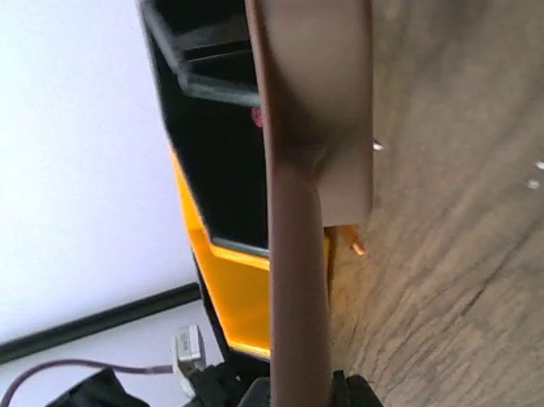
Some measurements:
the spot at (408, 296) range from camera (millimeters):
265
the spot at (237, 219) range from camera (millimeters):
340
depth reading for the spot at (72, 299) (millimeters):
909
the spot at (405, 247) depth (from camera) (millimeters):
252
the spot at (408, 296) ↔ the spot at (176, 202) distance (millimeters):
585
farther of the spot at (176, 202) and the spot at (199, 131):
spot at (176, 202)
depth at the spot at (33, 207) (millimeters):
700
